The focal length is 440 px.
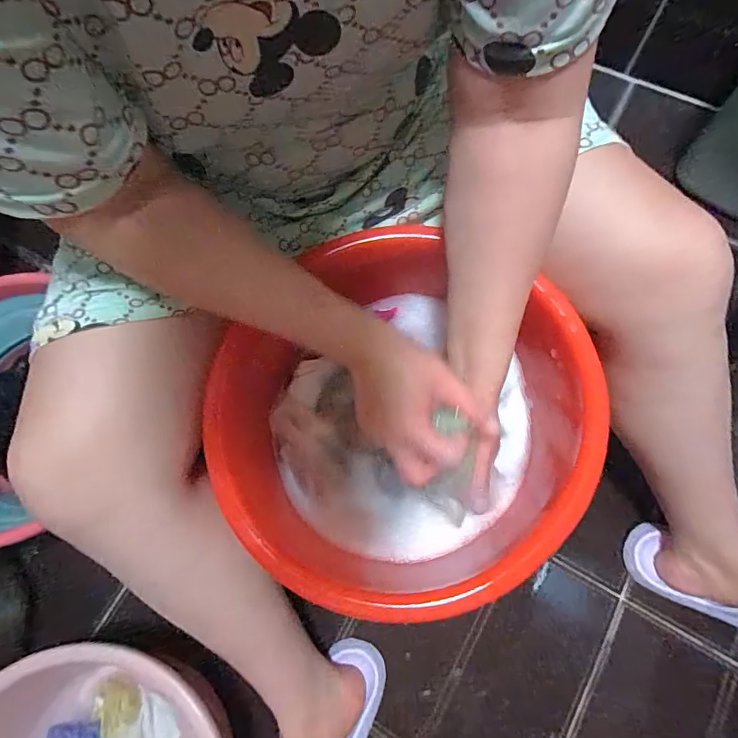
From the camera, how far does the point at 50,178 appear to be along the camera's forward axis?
0.251 metres

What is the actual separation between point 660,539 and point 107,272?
28.34 inches

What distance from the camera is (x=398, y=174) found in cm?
45.3

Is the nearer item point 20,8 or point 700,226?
point 20,8

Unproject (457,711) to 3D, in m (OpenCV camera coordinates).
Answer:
(0.118, 0.456, 0.585)

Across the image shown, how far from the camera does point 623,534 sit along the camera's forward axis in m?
0.613

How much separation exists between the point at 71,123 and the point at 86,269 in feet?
0.565

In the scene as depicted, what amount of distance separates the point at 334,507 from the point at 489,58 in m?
0.423

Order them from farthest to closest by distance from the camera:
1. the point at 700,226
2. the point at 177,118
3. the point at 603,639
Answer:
the point at 603,639
the point at 700,226
the point at 177,118

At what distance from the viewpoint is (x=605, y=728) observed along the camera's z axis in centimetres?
63.0

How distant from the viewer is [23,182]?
0.248m

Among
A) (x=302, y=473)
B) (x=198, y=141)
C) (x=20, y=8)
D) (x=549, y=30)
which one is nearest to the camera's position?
(x=20, y=8)

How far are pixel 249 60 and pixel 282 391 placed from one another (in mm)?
336

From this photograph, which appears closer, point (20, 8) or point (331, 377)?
point (20, 8)

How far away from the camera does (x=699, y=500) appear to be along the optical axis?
50.6 cm

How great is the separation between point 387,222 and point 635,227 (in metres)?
0.245

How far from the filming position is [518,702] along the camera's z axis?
584 mm

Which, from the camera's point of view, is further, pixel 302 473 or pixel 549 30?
pixel 302 473

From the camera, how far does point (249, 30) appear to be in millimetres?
239

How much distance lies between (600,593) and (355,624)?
343 millimetres

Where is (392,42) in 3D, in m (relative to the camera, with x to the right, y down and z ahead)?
(0.016, -0.213, 0.285)

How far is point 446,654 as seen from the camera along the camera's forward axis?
0.592 metres

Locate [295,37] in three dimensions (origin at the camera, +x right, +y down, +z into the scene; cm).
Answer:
(-4.3, -19.2, 25.5)
